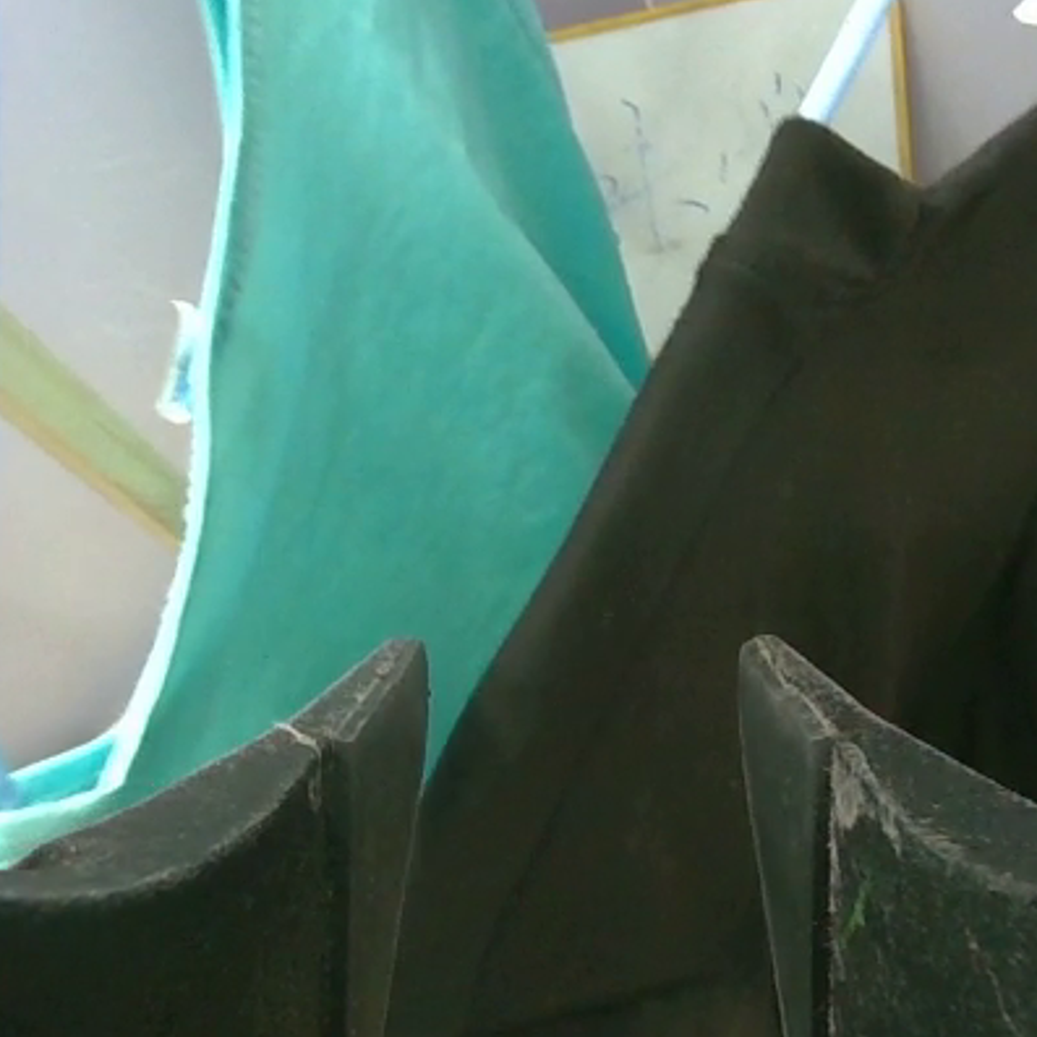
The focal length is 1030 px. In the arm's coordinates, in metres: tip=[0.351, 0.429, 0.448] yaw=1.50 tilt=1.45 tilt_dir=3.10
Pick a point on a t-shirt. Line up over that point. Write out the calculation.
T-shirt: at (419, 359)
Spot straight below the gripper: (602, 696)
Offset right in the image ~ -0.072 m
Offset up in the image ~ 0.148 m
Image right, in the arm's axes = (cos(yaw), sin(yaw)) = (cos(1.50), sin(1.50)) = (0.071, 0.997)
Image up, in the arm's axes = (-sin(yaw), cos(yaw)) = (-0.997, 0.071)
Move = offset right * image right + offset up * image up = -0.072 * (0.071, 0.997) + 0.148 * (-0.997, 0.071) = (-0.153, -0.061) m
Target = tip + move = (0.351, 0.429) + (-0.153, -0.061) = (0.198, 0.368) m
Distance to move = sqrt((-0.153)**2 + (-0.061)**2) = 0.165 m
Lined up to begin with (within 0.02 m)? 0.165 >= 0.02, so no
